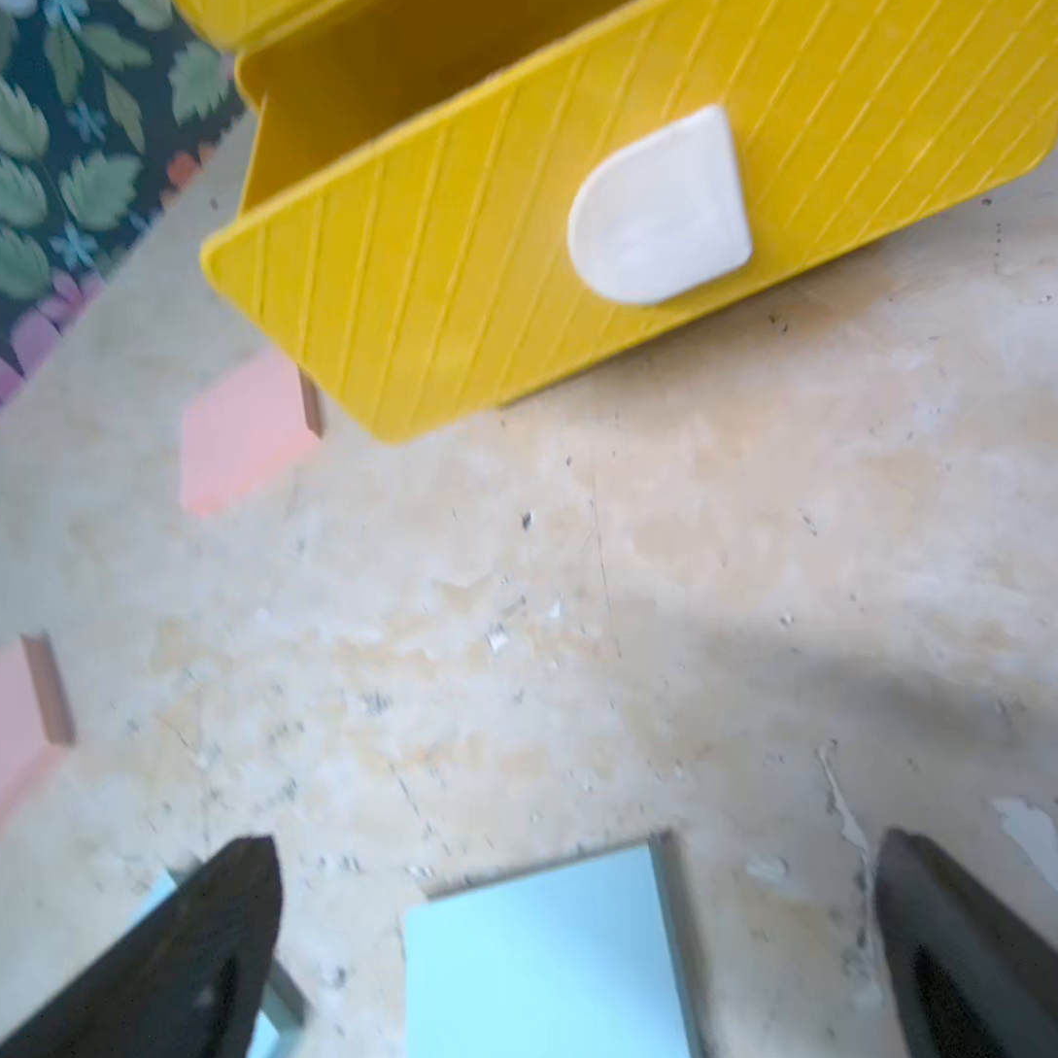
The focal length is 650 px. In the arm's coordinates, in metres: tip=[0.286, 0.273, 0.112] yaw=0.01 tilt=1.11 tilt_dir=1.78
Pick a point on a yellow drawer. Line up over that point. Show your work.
Yellow drawer: pixel (882, 51)
Going straight down, the gripper lands at: (709, 924)
Error right in the picture ≈ 0.075 m
Error up in the picture ≈ 0.126 m
Picture right, in the arm's axes = (cos(yaw), sin(yaw)) = (cos(0.01), sin(0.01)) = (1.000, 0.010)
Picture up, in the arm's axes = (-sin(yaw), cos(yaw)) = (-0.010, 1.000)
Move = error right × picture right + error up × picture up = 0.075 × (1.000, 0.010) + 0.126 × (-0.010, 1.000) = (0.074, 0.127) m
Target = tip + move = (0.286, 0.273) + (0.074, 0.127) = (0.360, 0.400) m
Distance to move = √(0.074² + 0.127²) = 0.147 m
Lined up to begin with (within 0.02 m)? 0.147 ≥ 0.02, so no
